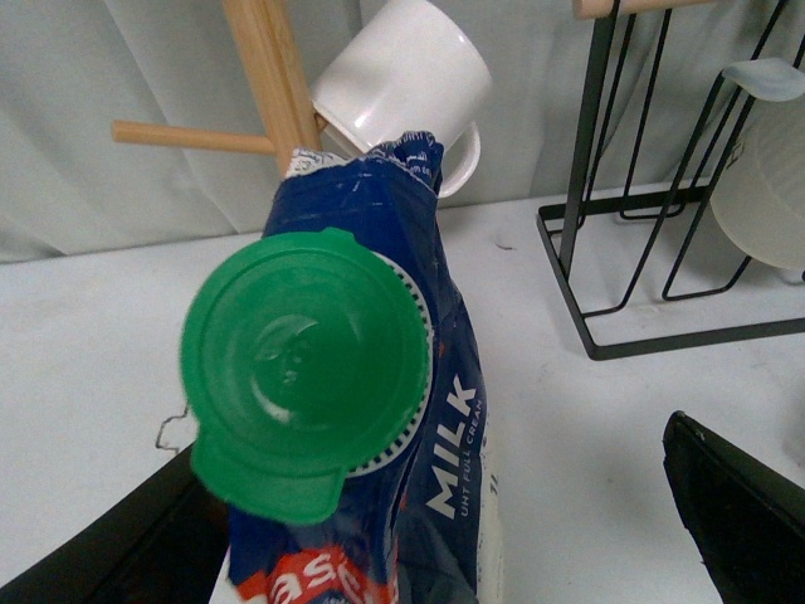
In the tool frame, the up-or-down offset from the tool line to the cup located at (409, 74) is 50 mm up.
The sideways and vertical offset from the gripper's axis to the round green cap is 20 mm left and 37 mm up.
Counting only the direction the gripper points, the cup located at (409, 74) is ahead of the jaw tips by 155 mm.
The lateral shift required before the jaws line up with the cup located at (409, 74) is 6 mm left.
